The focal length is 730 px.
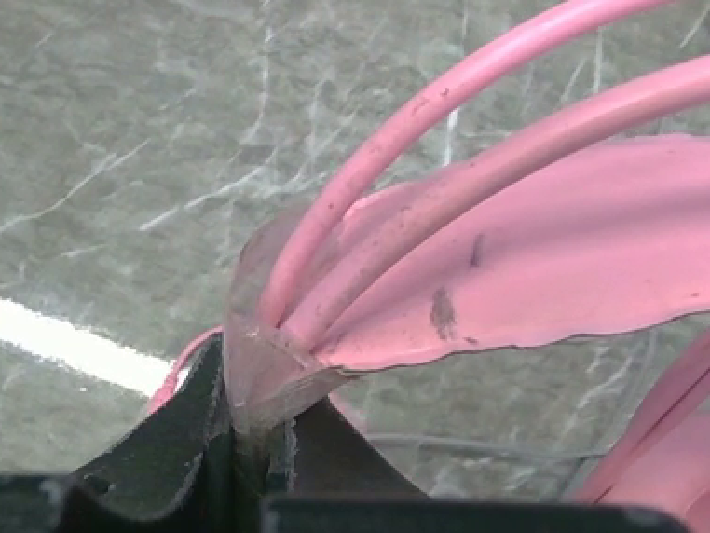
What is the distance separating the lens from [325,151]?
1.504ft

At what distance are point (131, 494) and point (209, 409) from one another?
1.22 inches

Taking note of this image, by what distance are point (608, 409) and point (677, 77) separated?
15.76 inches

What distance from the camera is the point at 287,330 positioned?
0.102 meters

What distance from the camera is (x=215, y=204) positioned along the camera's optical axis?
1.420 ft

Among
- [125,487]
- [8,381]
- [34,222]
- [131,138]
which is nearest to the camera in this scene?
[125,487]

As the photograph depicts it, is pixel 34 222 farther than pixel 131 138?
No

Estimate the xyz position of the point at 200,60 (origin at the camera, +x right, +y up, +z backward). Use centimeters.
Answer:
(-9.8, 13.0, -45.6)

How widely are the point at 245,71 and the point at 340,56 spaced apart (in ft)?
0.211

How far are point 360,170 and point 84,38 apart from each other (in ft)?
1.302

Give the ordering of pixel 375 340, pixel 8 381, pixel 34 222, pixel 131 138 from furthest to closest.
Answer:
1. pixel 131 138
2. pixel 34 222
3. pixel 8 381
4. pixel 375 340

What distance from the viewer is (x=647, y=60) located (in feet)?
1.758

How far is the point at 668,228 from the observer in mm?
100

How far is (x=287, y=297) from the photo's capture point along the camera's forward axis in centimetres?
10.6

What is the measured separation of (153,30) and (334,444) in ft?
1.382

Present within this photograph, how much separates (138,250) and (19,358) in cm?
8.8

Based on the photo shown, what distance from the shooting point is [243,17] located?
47.1 cm

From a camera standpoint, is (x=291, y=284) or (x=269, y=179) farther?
(x=269, y=179)

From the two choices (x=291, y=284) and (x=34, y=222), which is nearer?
(x=291, y=284)

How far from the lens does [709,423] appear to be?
22.0 centimetres

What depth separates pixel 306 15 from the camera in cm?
48.2

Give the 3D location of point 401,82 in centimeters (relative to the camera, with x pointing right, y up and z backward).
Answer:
(3.0, 12.1, -48.5)

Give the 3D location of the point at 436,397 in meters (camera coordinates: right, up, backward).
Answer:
(0.047, -0.077, -0.431)
